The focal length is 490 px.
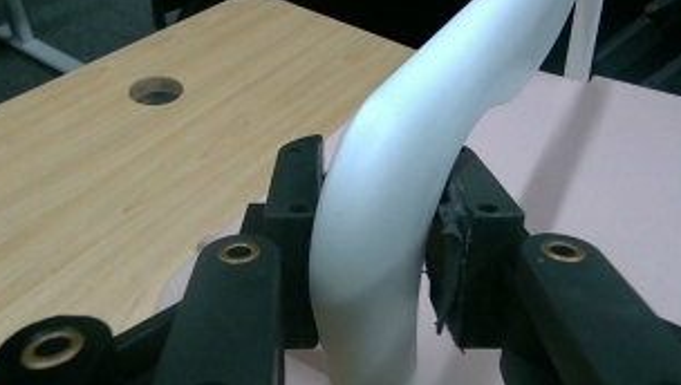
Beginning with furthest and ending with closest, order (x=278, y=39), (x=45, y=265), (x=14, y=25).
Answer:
(x=14, y=25)
(x=278, y=39)
(x=45, y=265)

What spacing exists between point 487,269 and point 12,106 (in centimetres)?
47.2

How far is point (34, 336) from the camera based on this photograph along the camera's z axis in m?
0.06

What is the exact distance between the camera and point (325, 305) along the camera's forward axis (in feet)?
0.29

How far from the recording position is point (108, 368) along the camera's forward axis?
0.201 feet

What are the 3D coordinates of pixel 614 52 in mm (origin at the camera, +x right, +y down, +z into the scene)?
(195, -100, 344)

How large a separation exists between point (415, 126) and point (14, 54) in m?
1.96

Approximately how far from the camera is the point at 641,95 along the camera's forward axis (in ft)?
1.04

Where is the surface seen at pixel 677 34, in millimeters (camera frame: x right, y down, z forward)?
(234, -110, 335)

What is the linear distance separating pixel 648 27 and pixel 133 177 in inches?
15.39

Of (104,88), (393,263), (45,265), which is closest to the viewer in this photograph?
(393,263)

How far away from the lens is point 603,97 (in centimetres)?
30.8

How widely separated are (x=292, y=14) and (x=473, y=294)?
1.897ft

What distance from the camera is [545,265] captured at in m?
0.07

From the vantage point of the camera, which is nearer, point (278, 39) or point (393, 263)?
point (393, 263)

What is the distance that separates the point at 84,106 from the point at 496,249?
44.2 cm

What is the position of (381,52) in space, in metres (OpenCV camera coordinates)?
(0.048, -0.162, 0.563)

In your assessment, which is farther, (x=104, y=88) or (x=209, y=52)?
(x=209, y=52)

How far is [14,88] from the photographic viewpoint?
150.4cm

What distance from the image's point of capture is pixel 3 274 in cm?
30.3

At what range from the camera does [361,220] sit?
3.31 inches

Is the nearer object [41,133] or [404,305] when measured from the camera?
[404,305]

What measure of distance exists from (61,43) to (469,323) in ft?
6.56
